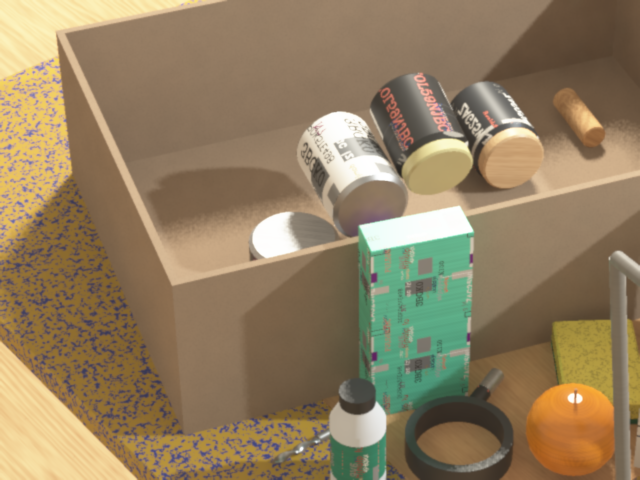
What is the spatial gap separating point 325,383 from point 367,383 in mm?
127

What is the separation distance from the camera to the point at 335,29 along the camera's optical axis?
6.916 ft

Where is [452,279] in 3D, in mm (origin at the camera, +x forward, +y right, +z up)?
(1754, 110, -33)

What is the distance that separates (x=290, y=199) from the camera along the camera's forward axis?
2.069m

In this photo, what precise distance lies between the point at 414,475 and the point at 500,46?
588 mm

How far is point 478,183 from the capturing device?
2.084 m

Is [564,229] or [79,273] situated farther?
[79,273]

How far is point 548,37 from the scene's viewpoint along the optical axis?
7.241 ft

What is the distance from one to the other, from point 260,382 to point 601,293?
1.056ft

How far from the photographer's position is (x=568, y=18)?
220.1 centimetres

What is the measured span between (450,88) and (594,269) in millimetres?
399

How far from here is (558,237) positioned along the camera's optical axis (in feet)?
5.996

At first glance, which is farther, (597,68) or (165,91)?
(597,68)

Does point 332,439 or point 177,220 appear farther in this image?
point 177,220

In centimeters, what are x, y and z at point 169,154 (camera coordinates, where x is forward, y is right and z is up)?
(213.0, -15.2, 8.6)

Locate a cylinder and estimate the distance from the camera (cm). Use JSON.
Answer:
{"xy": [579, 117], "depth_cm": 212.7}

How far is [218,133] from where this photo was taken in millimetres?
2137

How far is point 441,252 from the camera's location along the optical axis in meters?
1.732
